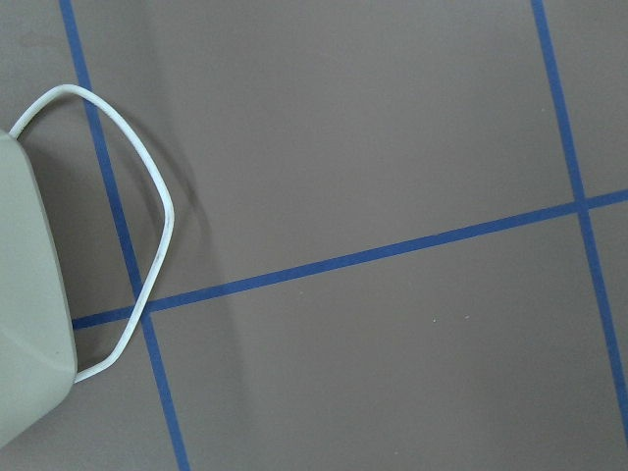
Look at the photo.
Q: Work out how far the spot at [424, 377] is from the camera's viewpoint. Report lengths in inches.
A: 16.1 in
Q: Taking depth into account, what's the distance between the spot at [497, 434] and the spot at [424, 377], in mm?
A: 86 mm
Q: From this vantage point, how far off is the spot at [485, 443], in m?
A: 0.414 m
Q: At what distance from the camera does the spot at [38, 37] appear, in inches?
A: 15.4 in
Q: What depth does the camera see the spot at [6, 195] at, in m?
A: 0.338 m
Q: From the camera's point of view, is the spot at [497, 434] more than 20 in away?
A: no
